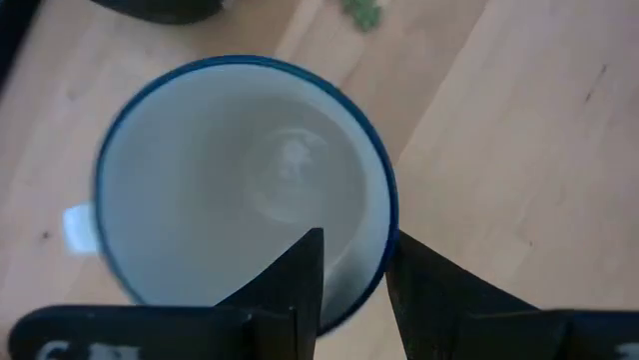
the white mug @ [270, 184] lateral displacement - 3.7 cm to the left
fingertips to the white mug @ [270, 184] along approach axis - 6.1 cm
